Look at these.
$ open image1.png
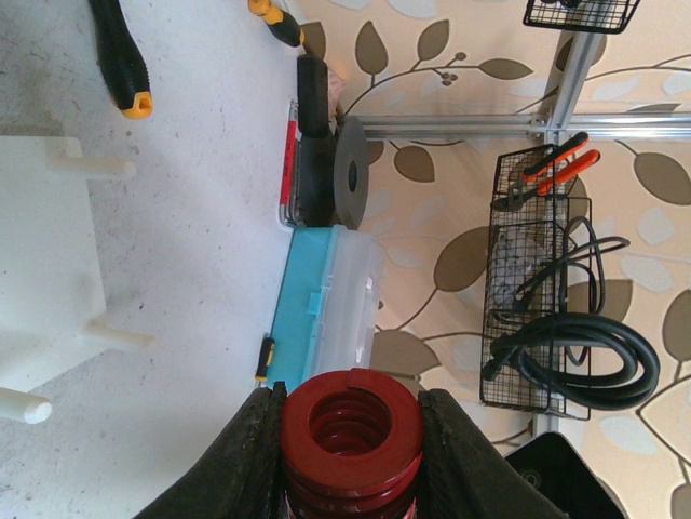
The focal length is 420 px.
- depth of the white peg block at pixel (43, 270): 28 centimeters.
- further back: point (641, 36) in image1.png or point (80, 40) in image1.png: Point (641, 36) in image1.png.
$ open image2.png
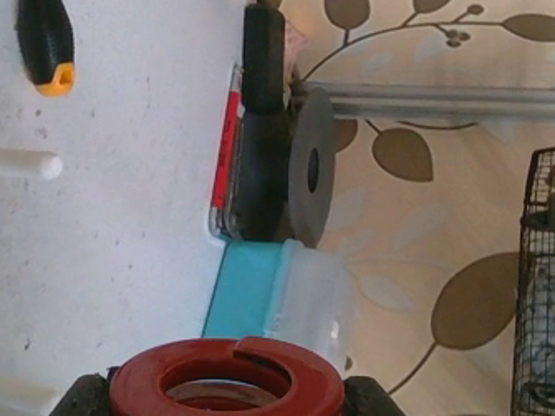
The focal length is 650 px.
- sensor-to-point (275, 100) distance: 74 centimeters.
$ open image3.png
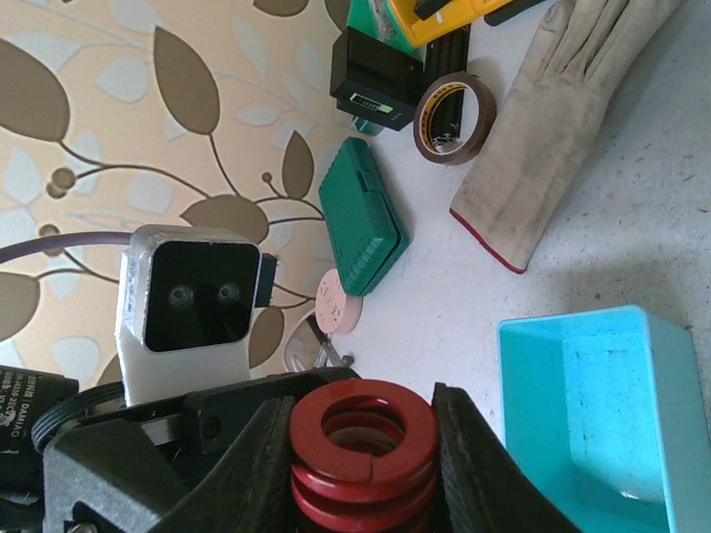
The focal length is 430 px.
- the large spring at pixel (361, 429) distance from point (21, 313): 65 centimeters.
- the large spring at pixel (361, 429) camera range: 9 centimeters.
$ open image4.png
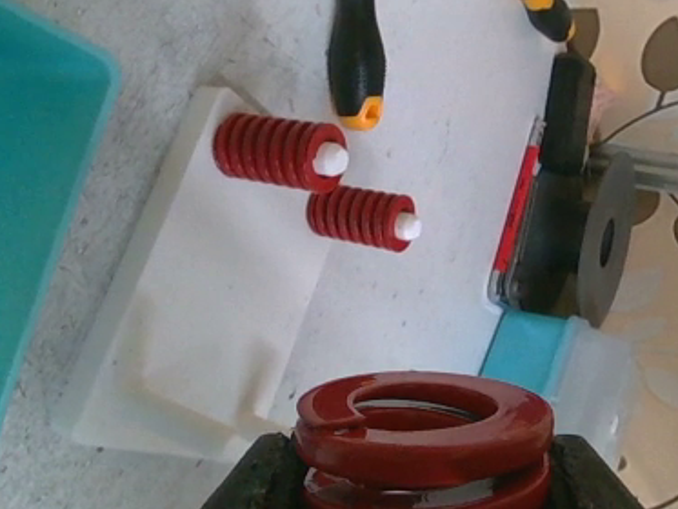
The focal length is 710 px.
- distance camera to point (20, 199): 21 centimeters.
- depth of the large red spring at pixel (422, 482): 8 centimeters.
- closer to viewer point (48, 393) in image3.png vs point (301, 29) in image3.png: Point (48, 393) in image3.png.
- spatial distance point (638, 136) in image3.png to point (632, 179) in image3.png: 3 centimeters.
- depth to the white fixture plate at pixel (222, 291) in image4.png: 35 centimeters.
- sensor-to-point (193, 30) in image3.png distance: 61 centimeters.
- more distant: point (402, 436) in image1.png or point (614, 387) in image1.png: Point (614, 387) in image1.png.
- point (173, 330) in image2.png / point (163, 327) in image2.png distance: 2 centimeters.
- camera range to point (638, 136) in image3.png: 33 centimeters.
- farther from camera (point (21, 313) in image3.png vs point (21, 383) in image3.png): Point (21, 313) in image3.png.
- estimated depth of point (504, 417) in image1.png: 67 centimeters.
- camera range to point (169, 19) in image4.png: 31 centimeters.
